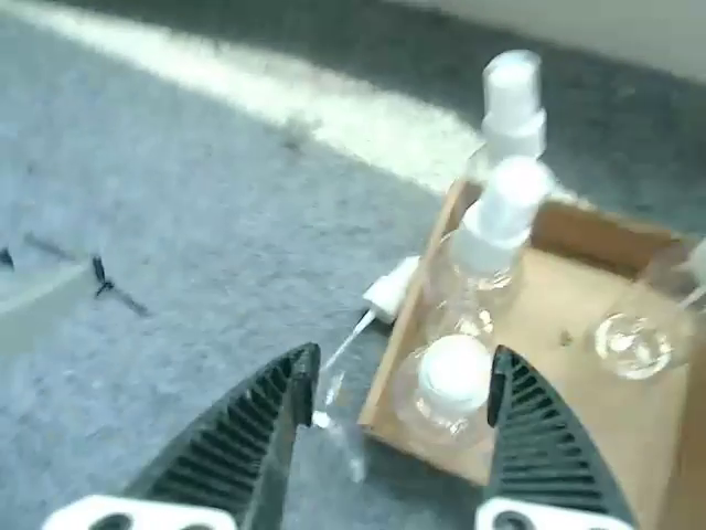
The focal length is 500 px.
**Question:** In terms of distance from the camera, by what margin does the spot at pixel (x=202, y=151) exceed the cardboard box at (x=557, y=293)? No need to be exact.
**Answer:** 8 centimeters.

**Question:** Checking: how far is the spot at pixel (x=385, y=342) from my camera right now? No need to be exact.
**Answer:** 29 centimeters.

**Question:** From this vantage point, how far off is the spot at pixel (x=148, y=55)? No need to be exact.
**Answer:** 42 centimeters.

